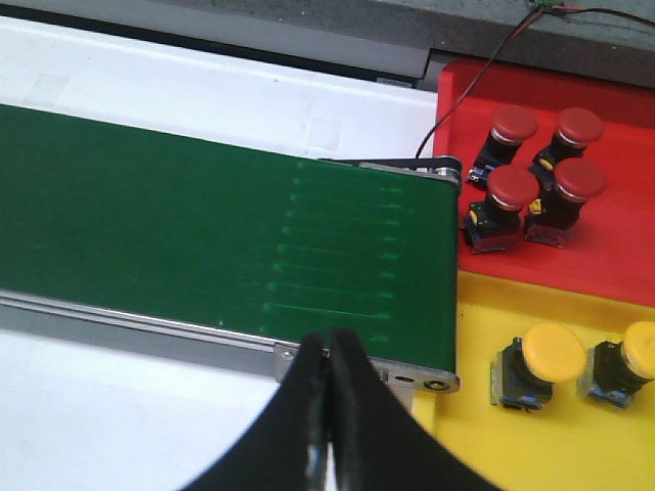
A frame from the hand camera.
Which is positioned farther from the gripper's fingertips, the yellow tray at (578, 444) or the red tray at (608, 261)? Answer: the red tray
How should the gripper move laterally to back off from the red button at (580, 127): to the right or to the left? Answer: left
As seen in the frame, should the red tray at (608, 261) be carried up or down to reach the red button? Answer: up
